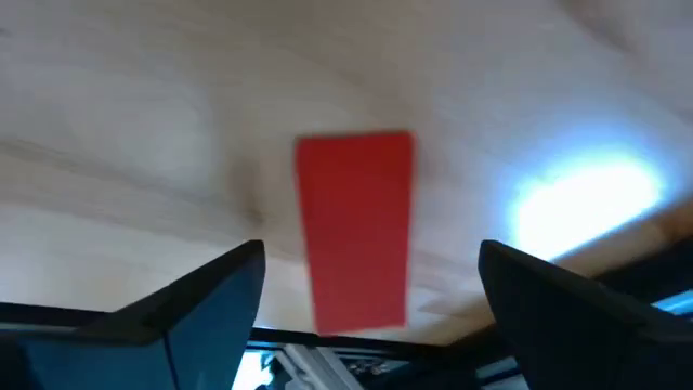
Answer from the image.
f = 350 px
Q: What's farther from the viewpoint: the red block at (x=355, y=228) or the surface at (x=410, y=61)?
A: red block at (x=355, y=228)
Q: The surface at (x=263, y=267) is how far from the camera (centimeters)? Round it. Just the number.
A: 10
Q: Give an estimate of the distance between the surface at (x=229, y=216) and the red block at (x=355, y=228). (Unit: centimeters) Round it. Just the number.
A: 4
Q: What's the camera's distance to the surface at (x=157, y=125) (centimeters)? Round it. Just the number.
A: 8
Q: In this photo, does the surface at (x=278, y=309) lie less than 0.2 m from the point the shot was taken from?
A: Yes
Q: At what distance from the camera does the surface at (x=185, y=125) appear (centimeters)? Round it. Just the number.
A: 8
